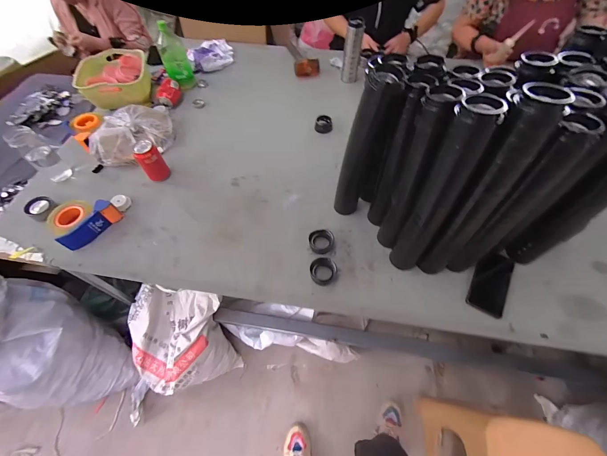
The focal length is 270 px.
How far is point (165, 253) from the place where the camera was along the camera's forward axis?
0.693 meters

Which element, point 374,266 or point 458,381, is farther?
point 458,381

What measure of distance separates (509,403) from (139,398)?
146.1cm

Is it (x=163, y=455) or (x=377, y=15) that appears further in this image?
(x=377, y=15)

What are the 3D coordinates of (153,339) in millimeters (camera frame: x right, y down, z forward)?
(-572, 424, 1028)

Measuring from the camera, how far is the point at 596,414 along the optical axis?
3.090ft

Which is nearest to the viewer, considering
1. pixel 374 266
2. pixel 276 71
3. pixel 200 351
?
pixel 374 266

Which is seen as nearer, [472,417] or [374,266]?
[374,266]

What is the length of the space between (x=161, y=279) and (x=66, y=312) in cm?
56.0

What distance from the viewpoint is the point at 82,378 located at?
0.994 meters

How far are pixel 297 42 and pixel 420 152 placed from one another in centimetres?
220.4

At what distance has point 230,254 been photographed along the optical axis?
2.237ft

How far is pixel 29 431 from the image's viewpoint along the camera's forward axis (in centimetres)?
108.5

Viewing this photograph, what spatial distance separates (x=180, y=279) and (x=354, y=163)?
51.1 cm

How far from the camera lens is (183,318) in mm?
1047

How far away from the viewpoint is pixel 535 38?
0.969m

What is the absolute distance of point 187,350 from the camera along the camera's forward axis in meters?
0.996

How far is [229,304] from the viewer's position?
108.6cm

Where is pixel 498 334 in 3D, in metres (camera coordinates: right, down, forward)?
(0.431, 0.234, 0.594)

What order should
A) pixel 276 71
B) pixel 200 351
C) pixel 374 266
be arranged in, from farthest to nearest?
pixel 276 71
pixel 200 351
pixel 374 266

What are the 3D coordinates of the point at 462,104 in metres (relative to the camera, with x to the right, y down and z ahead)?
(0.219, -0.170, 0.370)

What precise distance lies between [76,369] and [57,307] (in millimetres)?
238

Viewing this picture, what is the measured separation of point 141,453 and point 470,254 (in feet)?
4.349
